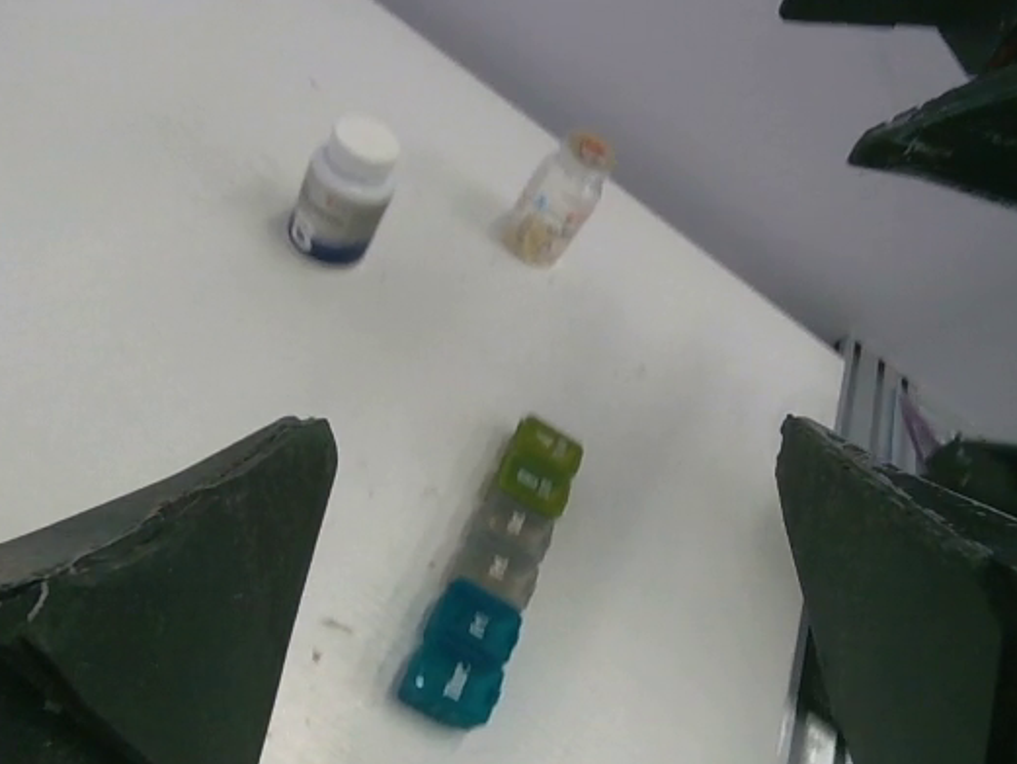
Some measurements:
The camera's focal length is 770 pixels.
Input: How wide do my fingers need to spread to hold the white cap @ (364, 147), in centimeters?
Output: 3.6
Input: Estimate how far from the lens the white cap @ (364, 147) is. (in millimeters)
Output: 424
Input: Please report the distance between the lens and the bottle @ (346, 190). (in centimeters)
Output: 43.0
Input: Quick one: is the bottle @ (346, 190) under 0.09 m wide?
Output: Yes.
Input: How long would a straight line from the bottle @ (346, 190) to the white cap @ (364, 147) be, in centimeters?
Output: 2.6
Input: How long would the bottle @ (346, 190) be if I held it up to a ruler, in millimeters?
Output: 90
